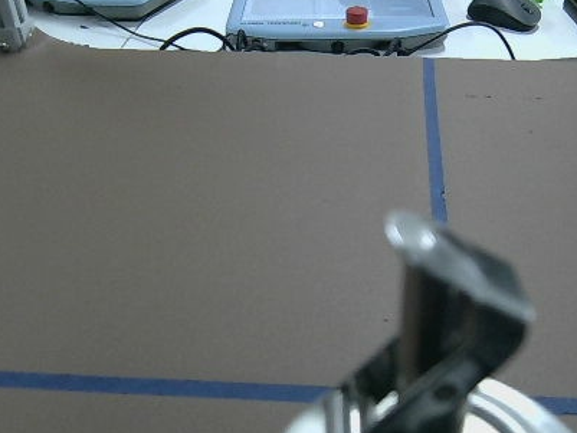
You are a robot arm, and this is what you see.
> the depth at the point at (62, 370), in centimetres?
By my estimate, the point at (62, 370) is 33.1 cm from the camera.
> Work out how far the point at (29, 374) is from the camera's viewpoint. Report lengths in centimetres.
Looking through the camera, the point at (29, 374) is about 32.9 cm away.
> Is the point at (335, 143) farther from the camera than the point at (548, 79), or is it the other way around?
Measured from the camera, the farther of the point at (335, 143) and the point at (548, 79) is the point at (548, 79).
> Give me the range from the camera to the point at (474, 302). Report lengths in centimetres.
The point at (474, 302) is at a depth of 11.8 cm.
> Can you tell how far the point at (348, 82) is from the camera, in centimetres?
From the viewpoint of this photo, the point at (348, 82) is 58.6 cm away.
